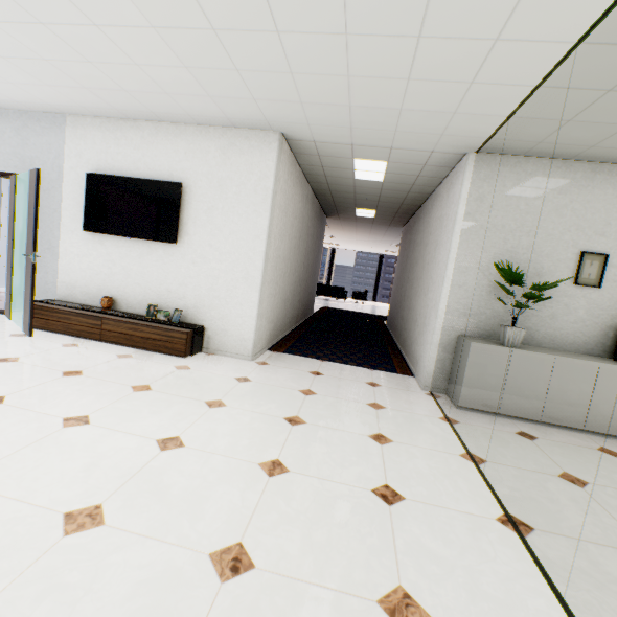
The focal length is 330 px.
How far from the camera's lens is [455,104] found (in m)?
3.08

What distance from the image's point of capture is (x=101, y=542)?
1473mm

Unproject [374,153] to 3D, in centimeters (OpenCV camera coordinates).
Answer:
(89, -209, 453)

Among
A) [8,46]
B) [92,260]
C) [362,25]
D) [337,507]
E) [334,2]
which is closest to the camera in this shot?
[337,507]

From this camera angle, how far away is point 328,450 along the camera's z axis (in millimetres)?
2548

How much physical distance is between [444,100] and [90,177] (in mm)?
4530

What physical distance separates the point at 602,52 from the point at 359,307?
13080 mm

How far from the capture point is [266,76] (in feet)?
10.0

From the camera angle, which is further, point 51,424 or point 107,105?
point 107,105

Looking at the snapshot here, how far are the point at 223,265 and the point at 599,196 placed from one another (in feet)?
15.1

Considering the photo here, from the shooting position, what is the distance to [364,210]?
8.42 metres

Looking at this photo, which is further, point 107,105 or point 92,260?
point 92,260

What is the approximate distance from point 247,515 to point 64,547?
0.81 meters

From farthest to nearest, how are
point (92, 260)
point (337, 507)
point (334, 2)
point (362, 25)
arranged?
point (92, 260) → point (362, 25) → point (334, 2) → point (337, 507)

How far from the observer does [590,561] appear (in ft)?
5.96

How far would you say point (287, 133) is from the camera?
14.0 feet

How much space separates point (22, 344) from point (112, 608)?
12.5 feet

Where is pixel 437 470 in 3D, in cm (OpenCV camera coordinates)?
(96, 120, 250)

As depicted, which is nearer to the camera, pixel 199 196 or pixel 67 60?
pixel 67 60

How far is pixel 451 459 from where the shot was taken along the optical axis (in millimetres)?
2686

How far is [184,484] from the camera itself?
193cm

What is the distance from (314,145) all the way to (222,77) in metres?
1.65

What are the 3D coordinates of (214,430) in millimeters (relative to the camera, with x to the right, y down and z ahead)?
(-729, 949, 2586)
